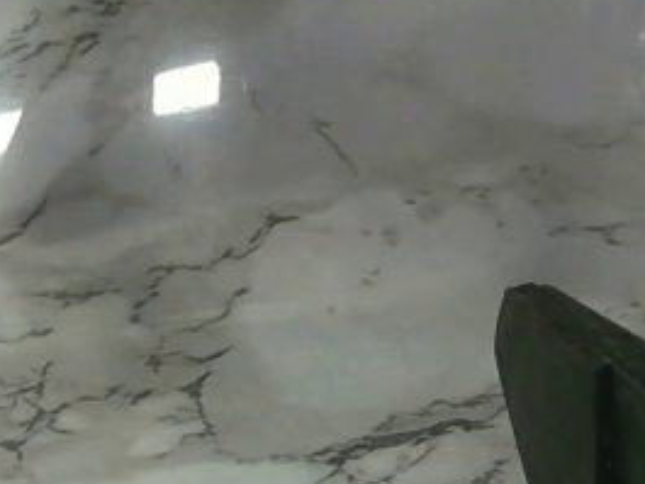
depth of the spot at pixel (x=609, y=470)
(in cm) Number only.
10.8

Tell me the distance between the spot at pixel (x=149, y=331) and the spot at pixel (x=47, y=295). (in cm) Number only.
1.9

The spot at pixel (x=57, y=329) is how far from the camera (cm)? Number only.
17.3

Taking 10 cm as the threshold, is the spot at pixel (x=149, y=331) beyond it from the camera?
yes

I want to know how far the spot at pixel (x=261, y=195) is from the camera. (in cm) Number only.
15.5

Range to the spot at pixel (x=441, y=220) (cm)? Number only.
15.4

please estimate depth for the spot at pixel (x=149, y=271)
(in cm) Number only.
16.4

